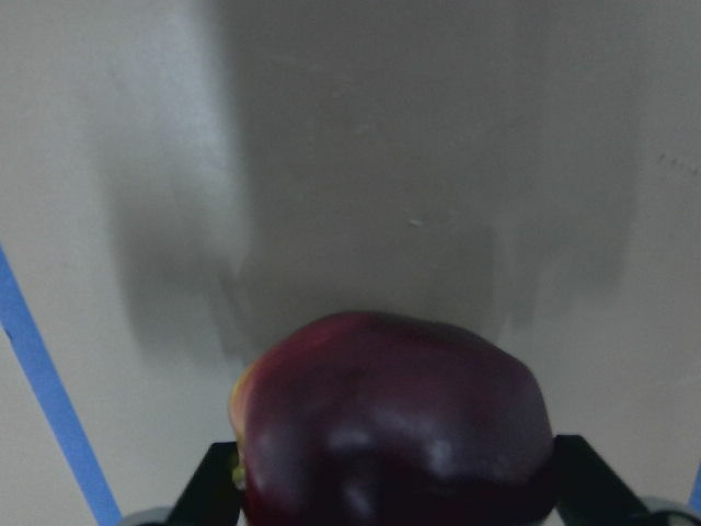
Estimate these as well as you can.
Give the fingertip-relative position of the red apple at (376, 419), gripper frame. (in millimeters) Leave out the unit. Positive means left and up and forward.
[+7, +23, -34]
